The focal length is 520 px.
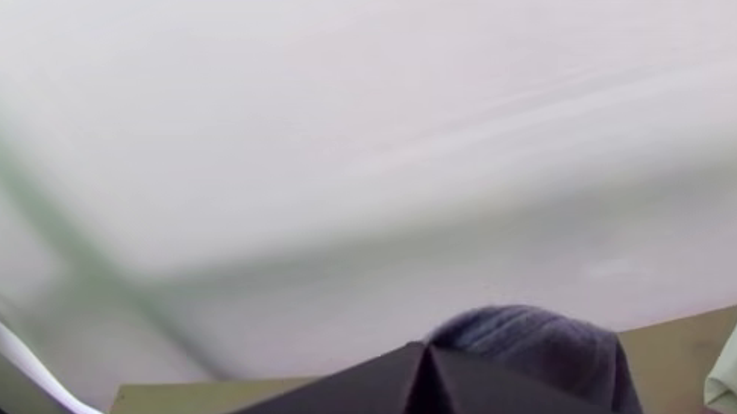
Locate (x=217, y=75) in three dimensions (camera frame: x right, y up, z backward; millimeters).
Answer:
(-148, 127, -479)

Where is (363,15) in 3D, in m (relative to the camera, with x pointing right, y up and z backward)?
(-0.007, 0.161, -0.420)

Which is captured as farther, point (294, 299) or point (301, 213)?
point (294, 299)

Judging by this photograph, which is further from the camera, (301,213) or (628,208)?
(301,213)

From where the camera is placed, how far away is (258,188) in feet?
1.856

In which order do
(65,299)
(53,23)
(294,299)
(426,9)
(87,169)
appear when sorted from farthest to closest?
(65,299)
(294,299)
(87,169)
(53,23)
(426,9)

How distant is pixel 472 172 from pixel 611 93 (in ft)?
0.515

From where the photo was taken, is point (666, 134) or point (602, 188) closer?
point (666, 134)

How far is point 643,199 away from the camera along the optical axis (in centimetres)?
49.0

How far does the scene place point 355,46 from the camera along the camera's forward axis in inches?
17.34

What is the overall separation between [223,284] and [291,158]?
24.7 cm

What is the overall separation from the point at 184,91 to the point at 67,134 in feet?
0.630

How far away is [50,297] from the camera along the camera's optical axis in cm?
79.9

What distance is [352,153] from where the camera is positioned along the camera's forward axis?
0.517 m

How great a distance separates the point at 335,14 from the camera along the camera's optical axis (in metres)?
0.423

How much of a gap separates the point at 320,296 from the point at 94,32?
421 millimetres

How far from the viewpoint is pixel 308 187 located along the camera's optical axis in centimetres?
55.4

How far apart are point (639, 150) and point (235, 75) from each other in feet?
1.298

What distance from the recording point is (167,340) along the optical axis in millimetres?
811

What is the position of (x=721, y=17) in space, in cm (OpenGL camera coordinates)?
(30.0, 16.9, -35.4)

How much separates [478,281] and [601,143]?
0.228 m

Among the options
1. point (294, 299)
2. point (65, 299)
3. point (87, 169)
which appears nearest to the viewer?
point (87, 169)

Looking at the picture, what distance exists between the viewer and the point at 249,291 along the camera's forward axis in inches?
27.06
